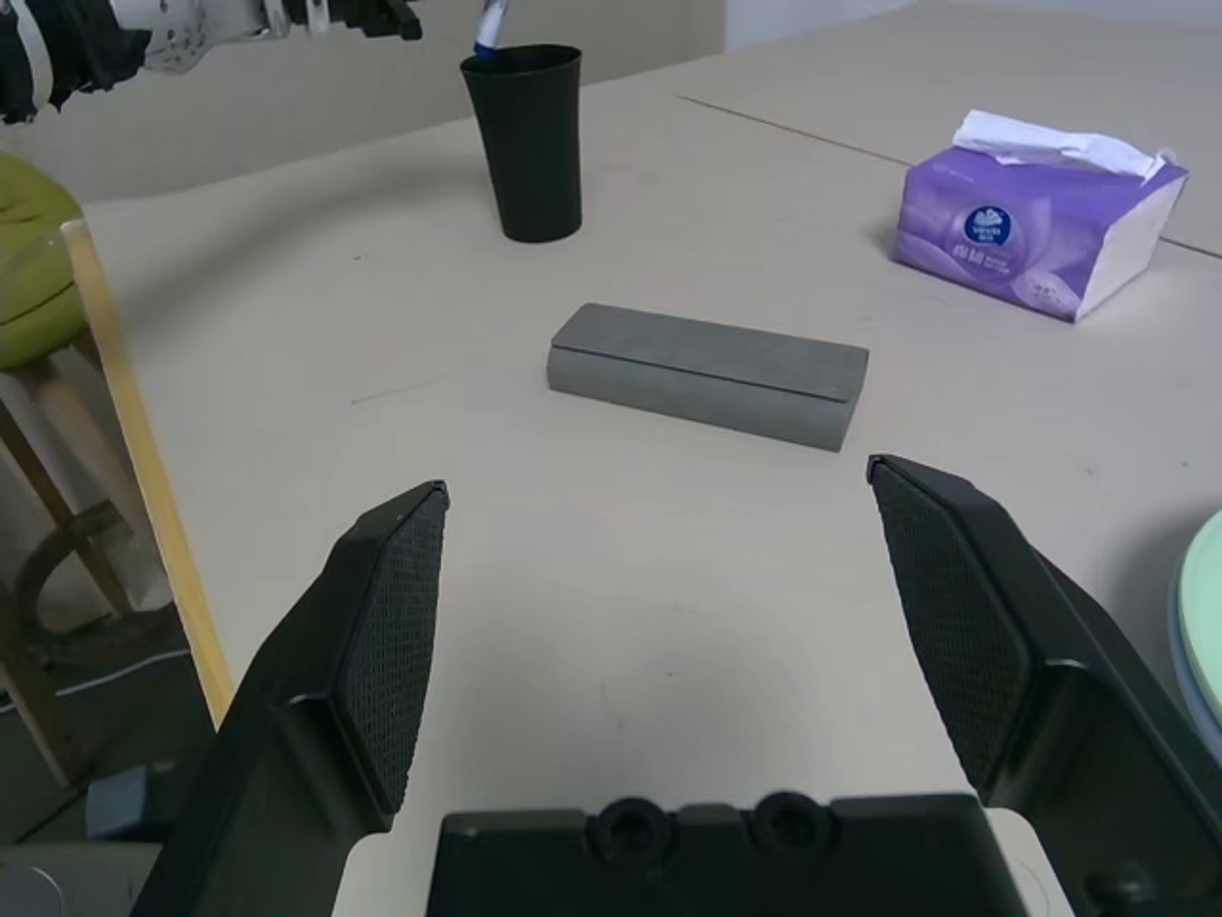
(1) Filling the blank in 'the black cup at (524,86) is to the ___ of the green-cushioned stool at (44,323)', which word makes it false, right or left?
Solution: left
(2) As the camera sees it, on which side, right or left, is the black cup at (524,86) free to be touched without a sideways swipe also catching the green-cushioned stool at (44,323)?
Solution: right
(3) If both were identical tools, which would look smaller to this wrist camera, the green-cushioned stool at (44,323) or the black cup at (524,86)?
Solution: the green-cushioned stool
